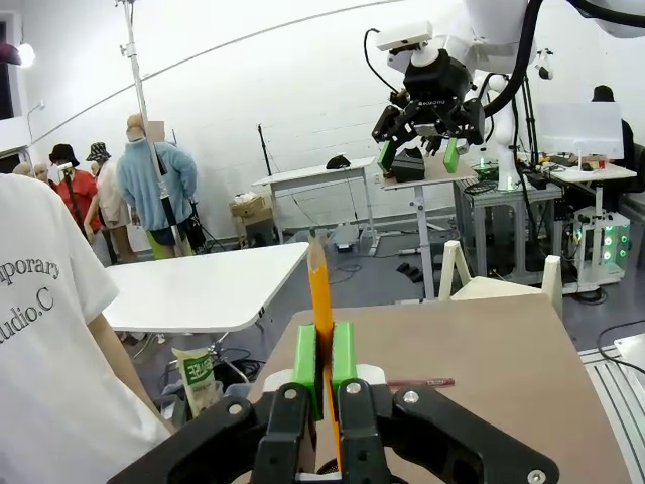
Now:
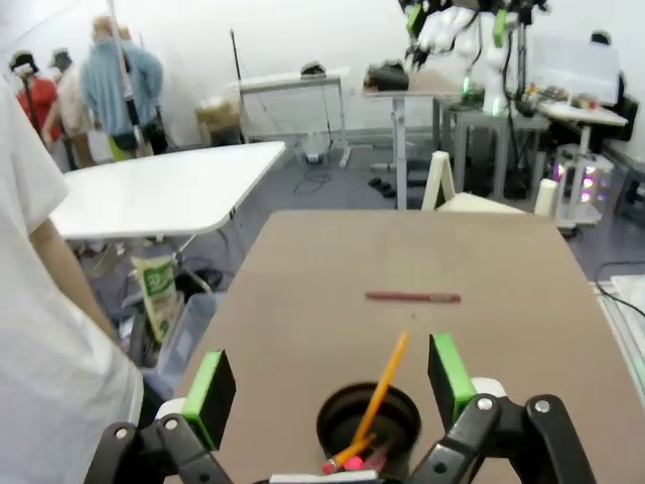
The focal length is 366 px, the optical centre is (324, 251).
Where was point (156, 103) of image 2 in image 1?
[192, 200]
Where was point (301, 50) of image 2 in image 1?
[328, 142]
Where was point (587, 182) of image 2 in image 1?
[606, 241]
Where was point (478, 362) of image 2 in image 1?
hidden
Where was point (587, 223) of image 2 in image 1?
[610, 282]
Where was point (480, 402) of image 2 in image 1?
on the gripper
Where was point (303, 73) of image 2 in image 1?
[329, 168]
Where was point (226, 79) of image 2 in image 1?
[257, 172]
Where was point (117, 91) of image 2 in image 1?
[153, 188]
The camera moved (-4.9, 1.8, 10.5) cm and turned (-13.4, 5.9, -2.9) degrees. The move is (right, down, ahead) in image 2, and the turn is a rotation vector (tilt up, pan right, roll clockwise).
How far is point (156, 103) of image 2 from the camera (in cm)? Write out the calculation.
In image 1: (192, 200)
Lens distortion: too large to triangulate
Estimated depth ≈ 229.2 cm
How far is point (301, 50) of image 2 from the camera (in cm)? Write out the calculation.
In image 1: (328, 142)
Lens distortion: too large to triangulate
Estimated depth ≈ 349.2 cm
